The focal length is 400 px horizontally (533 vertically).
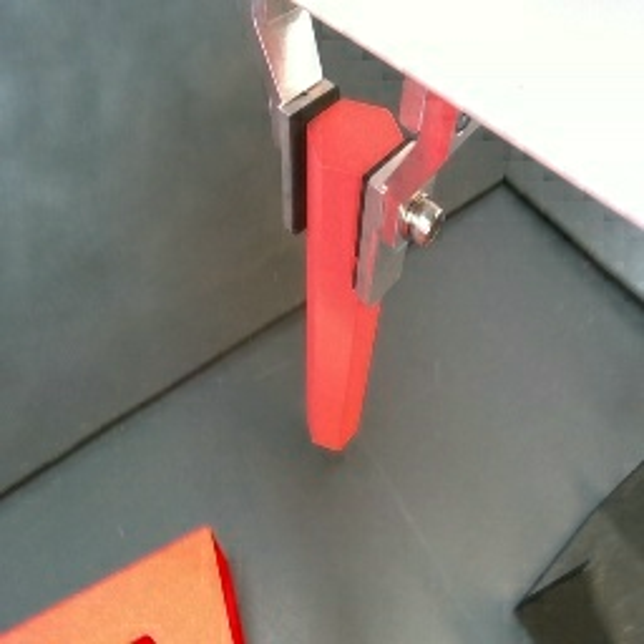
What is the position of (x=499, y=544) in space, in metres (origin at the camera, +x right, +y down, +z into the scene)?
(0.115, 0.102, 0.242)

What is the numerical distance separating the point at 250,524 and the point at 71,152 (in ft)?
0.695

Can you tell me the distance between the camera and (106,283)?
10.41 inches

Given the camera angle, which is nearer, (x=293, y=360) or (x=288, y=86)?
(x=288, y=86)

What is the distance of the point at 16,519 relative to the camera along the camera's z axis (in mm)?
249

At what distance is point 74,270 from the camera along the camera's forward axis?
256mm

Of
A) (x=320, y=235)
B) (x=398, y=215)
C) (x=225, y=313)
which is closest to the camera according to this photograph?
(x=398, y=215)

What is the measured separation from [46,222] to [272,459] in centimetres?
18.5

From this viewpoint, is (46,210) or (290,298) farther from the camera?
(290,298)

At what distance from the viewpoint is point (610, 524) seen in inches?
9.49

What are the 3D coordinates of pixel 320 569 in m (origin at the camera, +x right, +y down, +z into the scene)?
(0.004, 0.111, 0.236)

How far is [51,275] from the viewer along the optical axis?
251 mm

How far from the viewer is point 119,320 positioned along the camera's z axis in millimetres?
270

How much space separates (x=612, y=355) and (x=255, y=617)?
0.993ft

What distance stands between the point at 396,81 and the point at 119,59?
0.717 feet

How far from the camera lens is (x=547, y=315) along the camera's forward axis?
1.073 feet

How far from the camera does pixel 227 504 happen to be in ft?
0.832

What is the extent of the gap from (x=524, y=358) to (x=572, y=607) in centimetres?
15.5

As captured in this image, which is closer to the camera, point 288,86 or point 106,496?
point 288,86

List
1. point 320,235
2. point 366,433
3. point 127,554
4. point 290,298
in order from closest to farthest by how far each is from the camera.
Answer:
point 320,235 → point 127,554 → point 366,433 → point 290,298

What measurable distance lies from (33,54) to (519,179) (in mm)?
411

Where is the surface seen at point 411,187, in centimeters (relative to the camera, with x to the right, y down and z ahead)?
(3.0, -3.2, 12.0)

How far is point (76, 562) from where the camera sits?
23.7 cm
